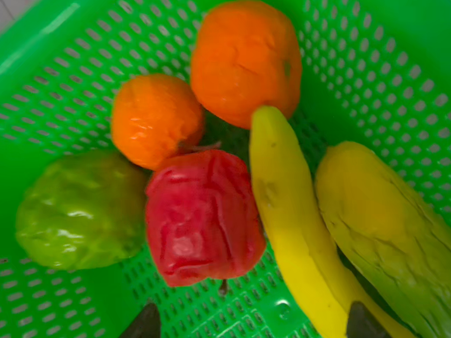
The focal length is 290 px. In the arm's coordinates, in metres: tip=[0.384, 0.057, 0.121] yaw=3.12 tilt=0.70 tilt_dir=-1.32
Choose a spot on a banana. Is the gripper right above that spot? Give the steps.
Banana: pixel (325, 287)
Where the gripper would land: (277, 279)
Error right in the image ≈ 0.025 m
Error up in the image ≈ -0.003 m
Image right, in the arm's axes = (cos(yaw), sin(yaw)) = (cos(3.12), sin(3.12)) = (-1.000, 0.022)
Image up, in the arm's axes = (-sin(yaw), cos(yaw)) = (-0.022, -1.000)
Move = error right * image right + error up * image up = 0.025 * (-1.000, 0.022) + (-0.003) * (-0.022, -1.000) = (-0.025, 0.004) m
Target = tip + move = (0.384, 0.057) + (-0.025, 0.004) = (0.359, 0.061) m
Distance to move = sqrt((-0.025)^2 + 0.004^2) = 0.025 m
Lined up (within 0.02 m)? 0.025 >= 0.02, so no
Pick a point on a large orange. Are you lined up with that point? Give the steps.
Large orange: pixel (247, 53)
Where the gripper would land: (277, 279)
Error right in the image ≈ -0.008 m
Error up in the image ≈ 0.104 m
Image right, in the arm's axes = (cos(yaw), sin(yaw)) = (cos(3.12), sin(3.12)) = (-1.000, 0.022)
Image up, in the arm's axes = (-sin(yaw), cos(yaw)) = (-0.022, -1.000)
Move = error right * image right + error up * image up = -0.008 * (-1.000, 0.022) + 0.104 * (-0.022, -1.000) = (0.006, -0.104) m
Target = tip + move = (0.384, 0.057) + (0.006, -0.104) = (0.390, -0.047) m
Distance to move = sqrt(0.006^2 + (-0.104)^2) = 0.104 m
Lined up (within 0.02 m)? 0.104 >= 0.02, so no
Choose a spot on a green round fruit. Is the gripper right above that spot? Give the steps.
Green round fruit: pixel (80, 221)
Where the gripper would land: (277, 279)
Error right in the image ≈ -0.099 m
Error up in the image ≈ 0.028 m
Image right, in the arm's axes = (cos(yaw), sin(yaw)) = (cos(3.12), sin(3.12)) = (-1.000, 0.022)
Image up, in the arm's axes = (-sin(yaw), cos(yaw)) = (-0.022, -1.000)
Move = error right * image right + error up * image up = -0.099 * (-1.000, 0.022) + 0.028 * (-0.022, -1.000) = (0.098, -0.030) m
Target = tip + move = (0.384, 0.057) + (0.098, -0.030) = (0.482, 0.027) m
Distance to move = sqrt(0.098^2 + (-0.030)^2) = 0.102 m
Lined up (within 0.02 m)? 0.102 >= 0.02, so no
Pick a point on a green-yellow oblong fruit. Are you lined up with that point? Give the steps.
Green-yellow oblong fruit: pixel (405, 251)
Where the gripper would land: (277, 279)
Error right in the image ≈ 0.063 m
Error up in the image ≈ 0.015 m
Image right, in the arm's axes = (cos(yaw), sin(yaw)) = (cos(3.12), sin(3.12)) = (-1.000, 0.022)
Image up, in the arm's axes = (-sin(yaw), cos(yaw)) = (-0.022, -1.000)
Move = error right * image right + error up * image up = 0.063 * (-1.000, 0.022) + 0.015 * (-0.022, -1.000) = (-0.063, -0.014) m
Target = tip + move = (0.384, 0.057) + (-0.063, -0.014) = (0.321, 0.043) m
Distance to move = sqrt((-0.063)^2 + (-0.014)^2) = 0.065 m
Lined up (within 0.02 m)? 0.065 >= 0.02, so no
